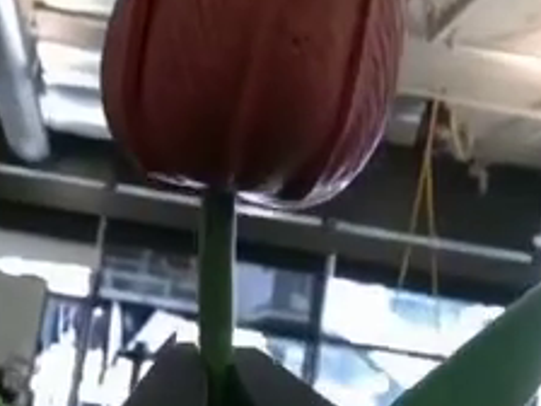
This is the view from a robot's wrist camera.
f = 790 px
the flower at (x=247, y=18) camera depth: 0.3 feet
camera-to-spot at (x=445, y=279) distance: 15.2 feet
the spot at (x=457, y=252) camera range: 15.3 feet
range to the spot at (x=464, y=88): 13.1 feet
